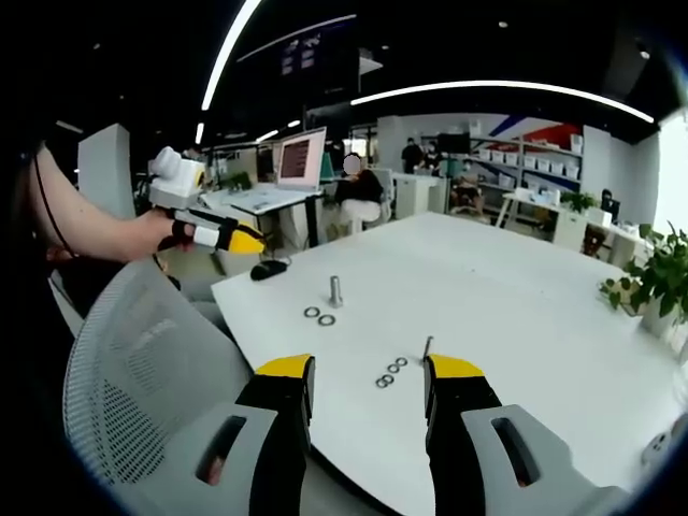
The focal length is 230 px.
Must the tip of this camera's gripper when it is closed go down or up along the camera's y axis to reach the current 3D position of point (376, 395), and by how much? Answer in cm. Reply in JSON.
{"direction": "down", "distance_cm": 13.7}

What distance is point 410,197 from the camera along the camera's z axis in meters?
3.54

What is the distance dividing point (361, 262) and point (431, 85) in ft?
13.60

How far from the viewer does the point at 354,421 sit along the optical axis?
23.8cm

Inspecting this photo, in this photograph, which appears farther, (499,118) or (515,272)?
(499,118)

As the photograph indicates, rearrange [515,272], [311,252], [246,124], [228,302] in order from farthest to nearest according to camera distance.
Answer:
[246,124] → [311,252] → [515,272] → [228,302]

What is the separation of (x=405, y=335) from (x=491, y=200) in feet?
17.00

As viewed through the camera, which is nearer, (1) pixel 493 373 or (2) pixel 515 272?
(1) pixel 493 373

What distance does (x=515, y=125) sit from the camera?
3.61 meters

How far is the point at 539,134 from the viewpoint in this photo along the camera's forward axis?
3284 millimetres

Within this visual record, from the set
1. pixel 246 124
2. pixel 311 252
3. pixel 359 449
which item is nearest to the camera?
pixel 359 449

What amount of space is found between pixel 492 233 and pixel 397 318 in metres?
0.79

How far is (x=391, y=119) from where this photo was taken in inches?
217.39

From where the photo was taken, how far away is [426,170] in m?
4.60

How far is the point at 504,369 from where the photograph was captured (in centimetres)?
29.0

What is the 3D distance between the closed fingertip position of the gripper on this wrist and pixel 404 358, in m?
0.25

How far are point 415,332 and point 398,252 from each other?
1.269 ft

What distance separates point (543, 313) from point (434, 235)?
56.0cm

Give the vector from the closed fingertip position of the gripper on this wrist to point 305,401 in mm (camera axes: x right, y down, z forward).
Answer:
(-33, 2, -51)

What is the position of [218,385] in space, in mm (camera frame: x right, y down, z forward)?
(-195, 175, 231)

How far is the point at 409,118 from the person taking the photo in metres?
5.20

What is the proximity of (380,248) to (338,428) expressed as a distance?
1.989 feet

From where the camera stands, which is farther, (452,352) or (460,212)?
(460,212)

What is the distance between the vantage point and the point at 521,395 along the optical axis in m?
0.23

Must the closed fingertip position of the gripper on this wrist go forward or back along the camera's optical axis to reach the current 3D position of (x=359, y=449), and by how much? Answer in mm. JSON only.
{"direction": "forward", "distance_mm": 72}

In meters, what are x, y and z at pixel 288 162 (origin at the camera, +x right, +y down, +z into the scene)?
(-0.318, -0.419, 0.908)

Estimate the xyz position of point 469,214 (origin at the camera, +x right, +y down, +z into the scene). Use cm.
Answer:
(211.8, -85.4, 405.9)
